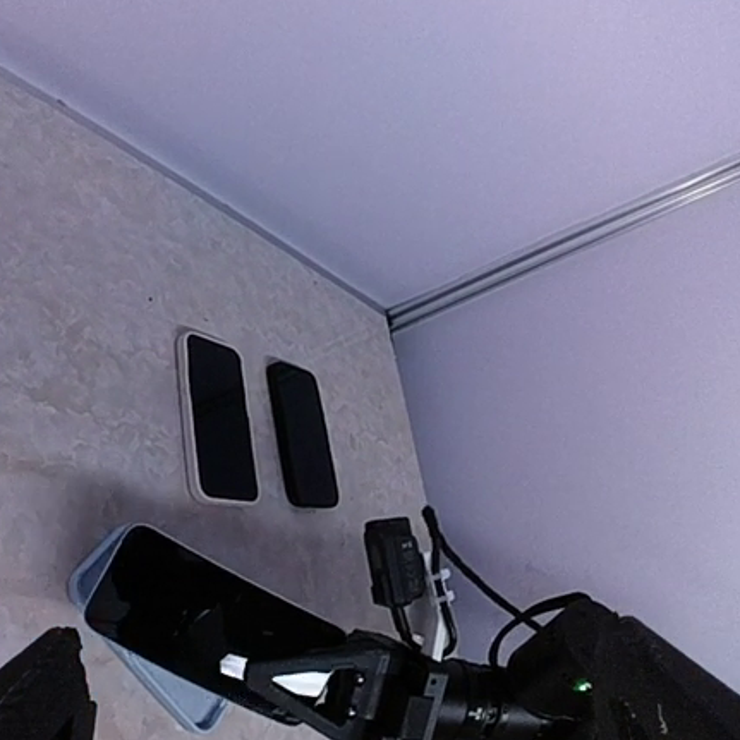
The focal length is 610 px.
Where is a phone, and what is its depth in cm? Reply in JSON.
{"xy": [294, 392], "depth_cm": 62.4}
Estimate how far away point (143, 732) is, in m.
0.334
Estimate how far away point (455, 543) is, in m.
0.874
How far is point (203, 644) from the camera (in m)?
0.306
